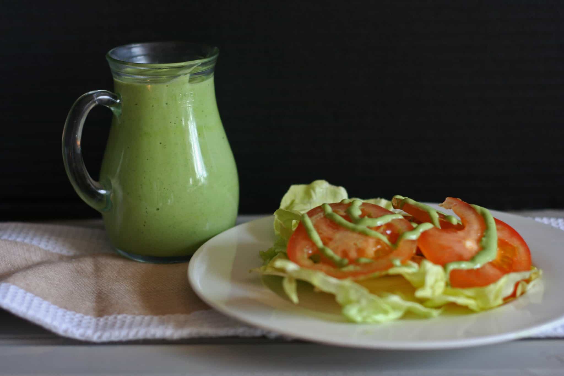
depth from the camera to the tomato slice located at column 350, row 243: 49.1 cm
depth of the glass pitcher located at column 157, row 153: 55.7 cm
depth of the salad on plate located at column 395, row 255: 48.3 cm
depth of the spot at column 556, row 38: 68.5 cm
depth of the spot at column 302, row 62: 68.5 cm
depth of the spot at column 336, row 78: 69.0 cm
